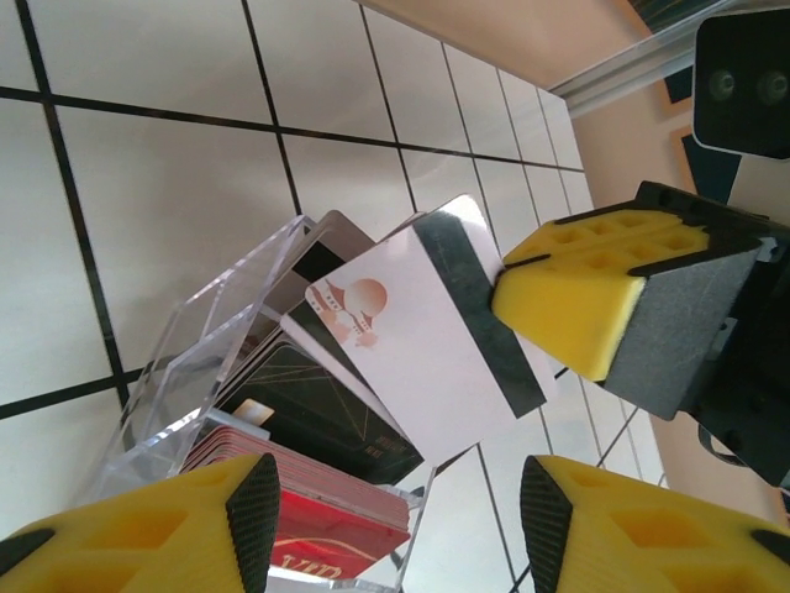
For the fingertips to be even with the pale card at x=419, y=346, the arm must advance 59 millimetres.
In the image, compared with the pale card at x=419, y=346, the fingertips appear lower.
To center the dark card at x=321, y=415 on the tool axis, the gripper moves 26 millimetres to the left and 35 millimetres down.
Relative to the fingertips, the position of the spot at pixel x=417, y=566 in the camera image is lower.
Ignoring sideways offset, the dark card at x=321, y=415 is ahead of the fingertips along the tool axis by 60 millimetres.
